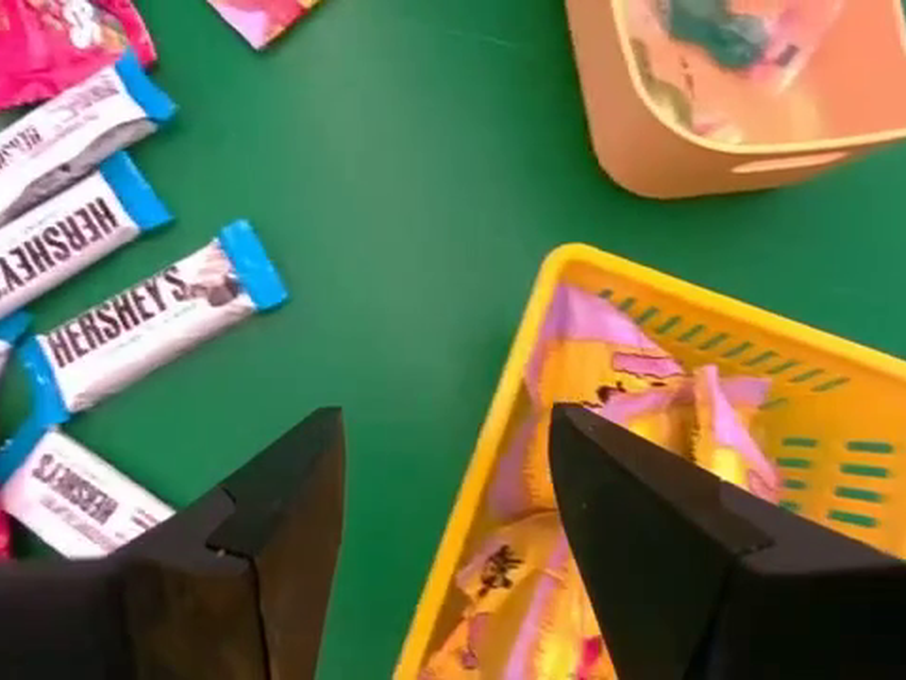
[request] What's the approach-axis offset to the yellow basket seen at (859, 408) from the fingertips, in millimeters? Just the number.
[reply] 62
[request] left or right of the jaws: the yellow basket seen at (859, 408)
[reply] right
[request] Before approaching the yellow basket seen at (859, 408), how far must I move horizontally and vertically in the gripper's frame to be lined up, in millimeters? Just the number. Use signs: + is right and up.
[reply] (126, -25)
